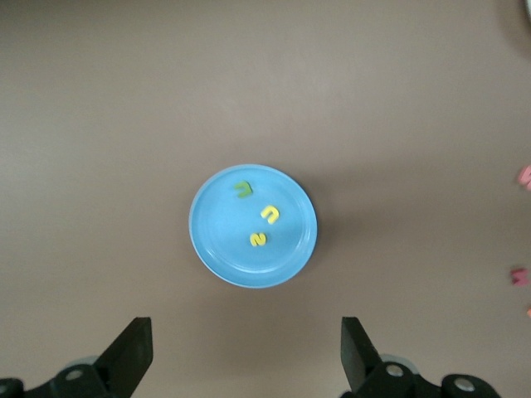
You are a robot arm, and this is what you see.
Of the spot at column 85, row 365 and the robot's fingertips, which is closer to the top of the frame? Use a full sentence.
The robot's fingertips are closer to the top edge than the spot at column 85, row 365.

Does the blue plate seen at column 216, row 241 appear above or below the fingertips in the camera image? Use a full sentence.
The blue plate seen at column 216, row 241 appears above the fingertips in the camera image.

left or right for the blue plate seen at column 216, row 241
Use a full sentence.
Measured against the claw, the blue plate seen at column 216, row 241 lies left.

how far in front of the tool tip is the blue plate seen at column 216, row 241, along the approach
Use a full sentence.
Along where the gripper points, the separation between its tips and the blue plate seen at column 216, row 241 is 35.4 centimetres.

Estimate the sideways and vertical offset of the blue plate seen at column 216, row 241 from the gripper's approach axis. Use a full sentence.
To center the blue plate seen at column 216, row 241 on the tool axis, the gripper moves 7.3 centimetres to the left and 3.2 centimetres down.

